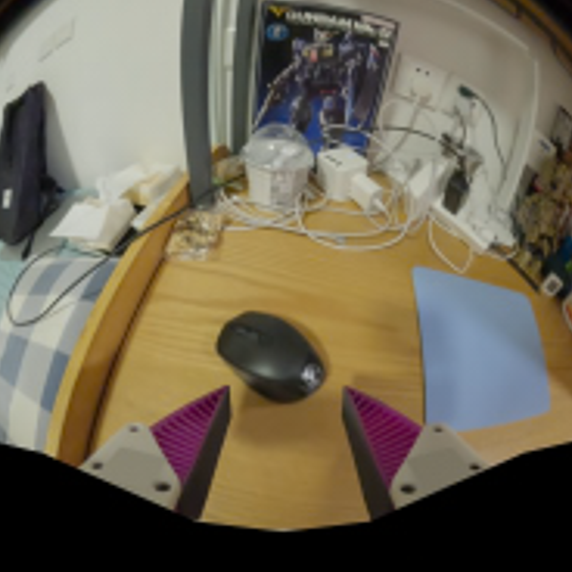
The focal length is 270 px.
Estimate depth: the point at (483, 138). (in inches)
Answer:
14.3 in, roughly.
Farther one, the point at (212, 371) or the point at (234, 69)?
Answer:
The point at (234, 69), by depth.
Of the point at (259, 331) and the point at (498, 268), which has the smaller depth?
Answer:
That would be the point at (259, 331).
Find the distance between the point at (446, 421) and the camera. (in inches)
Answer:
It's about 8.5 in away.
